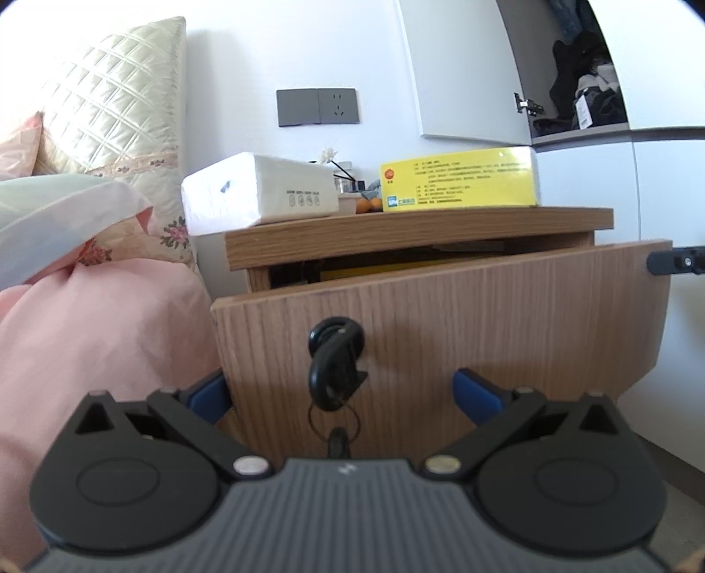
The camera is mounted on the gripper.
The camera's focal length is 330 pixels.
**When you look at this picture and think about how far things are from the camera, which would you say is nearer, the point at <94, 130> or the point at <255, 234>?**
The point at <255, 234>.

**The point at <419, 234> or the point at <204, 515>, farther from camera?**
The point at <419, 234>.

**i need the depth for the point at <384, 380>**
About 133 millimetres.

**From this vantage point, how far off is the point at <197, 128>?**
About 552 millimetres.

**What's the z-distance of the point at <590, 119> from the camera?**
About 555 millimetres.

**Using depth, how far is the point at <590, 119> from the point at <197, 128>?**
About 912 millimetres.

**From the point at <384, 380>, how far is the point at <94, 130>?**
About 599 millimetres.

